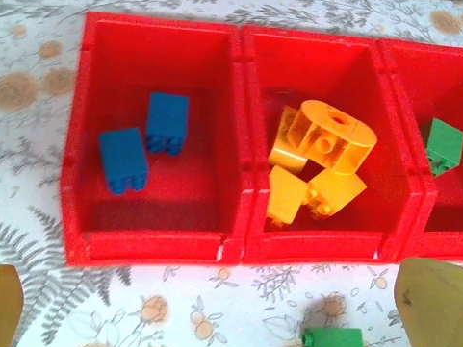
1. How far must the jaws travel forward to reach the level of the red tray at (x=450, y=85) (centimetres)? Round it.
28 centimetres
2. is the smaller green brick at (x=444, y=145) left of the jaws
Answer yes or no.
no
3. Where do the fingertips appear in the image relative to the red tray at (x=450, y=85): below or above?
below
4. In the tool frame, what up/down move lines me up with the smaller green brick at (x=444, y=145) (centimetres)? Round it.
8 centimetres down
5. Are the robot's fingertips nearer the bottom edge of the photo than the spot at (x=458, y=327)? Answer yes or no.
no
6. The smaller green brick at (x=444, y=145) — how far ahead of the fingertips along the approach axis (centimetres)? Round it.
23 centimetres
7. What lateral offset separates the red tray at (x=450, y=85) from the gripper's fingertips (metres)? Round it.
0.24 metres right
